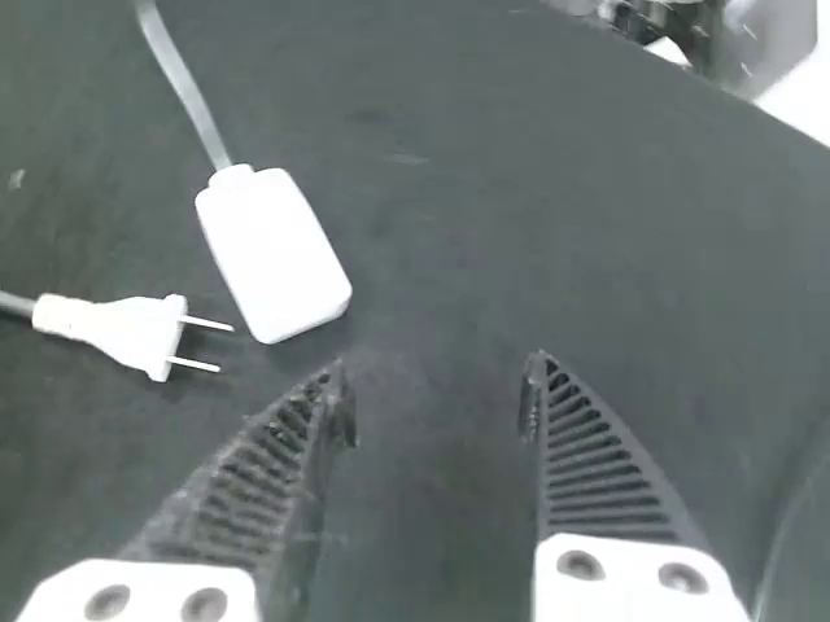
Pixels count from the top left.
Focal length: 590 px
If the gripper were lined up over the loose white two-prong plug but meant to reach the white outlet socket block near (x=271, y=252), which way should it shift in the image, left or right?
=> Right.
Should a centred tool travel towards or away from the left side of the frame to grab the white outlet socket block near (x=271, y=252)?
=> Towards.
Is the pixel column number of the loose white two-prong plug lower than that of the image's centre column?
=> Yes.
